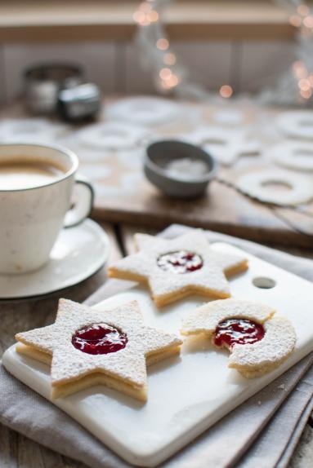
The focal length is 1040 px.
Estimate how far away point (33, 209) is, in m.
0.612
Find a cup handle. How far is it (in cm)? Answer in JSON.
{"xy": [80, 202], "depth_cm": 68.2}
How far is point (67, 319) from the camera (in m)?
0.552
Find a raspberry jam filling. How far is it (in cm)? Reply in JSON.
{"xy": [99, 339], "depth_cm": 54.1}
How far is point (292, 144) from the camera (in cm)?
87.2
